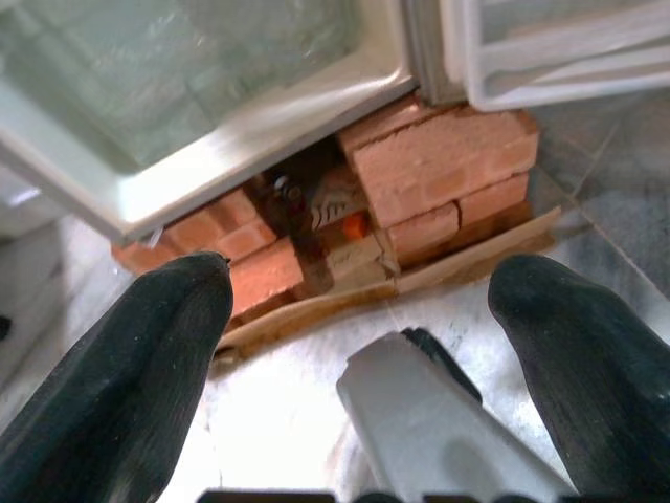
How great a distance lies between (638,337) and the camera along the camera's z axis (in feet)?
0.214

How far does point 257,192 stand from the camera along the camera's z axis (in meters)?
0.646

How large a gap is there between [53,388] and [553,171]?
0.720m

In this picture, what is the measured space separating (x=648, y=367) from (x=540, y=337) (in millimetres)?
23

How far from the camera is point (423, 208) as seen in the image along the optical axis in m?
0.531

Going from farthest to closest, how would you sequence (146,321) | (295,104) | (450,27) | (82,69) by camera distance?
(295,104), (82,69), (450,27), (146,321)

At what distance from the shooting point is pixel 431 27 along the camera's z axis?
0.416 m

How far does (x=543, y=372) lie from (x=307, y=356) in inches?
21.98

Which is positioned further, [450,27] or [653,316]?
[653,316]

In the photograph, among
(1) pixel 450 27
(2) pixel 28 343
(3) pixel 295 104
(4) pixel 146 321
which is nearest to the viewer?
(4) pixel 146 321

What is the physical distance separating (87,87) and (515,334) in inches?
21.13

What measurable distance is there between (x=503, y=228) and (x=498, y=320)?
53.8cm

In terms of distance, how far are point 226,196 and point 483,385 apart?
410mm

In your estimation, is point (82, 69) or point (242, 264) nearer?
point (82, 69)

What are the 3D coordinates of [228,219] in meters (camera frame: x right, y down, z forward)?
(-0.155, -0.042, 0.605)

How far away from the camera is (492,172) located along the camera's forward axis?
0.514m

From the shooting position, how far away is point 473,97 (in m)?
0.394

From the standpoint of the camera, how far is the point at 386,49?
0.512 m

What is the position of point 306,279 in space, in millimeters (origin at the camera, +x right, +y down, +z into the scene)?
(-48, 44, 643)

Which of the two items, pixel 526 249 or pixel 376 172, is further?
pixel 526 249

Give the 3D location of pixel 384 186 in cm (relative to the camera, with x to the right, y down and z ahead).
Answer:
(5.4, -7.4, 50.4)

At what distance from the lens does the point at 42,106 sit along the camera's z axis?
0.466 metres

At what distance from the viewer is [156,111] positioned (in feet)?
1.730
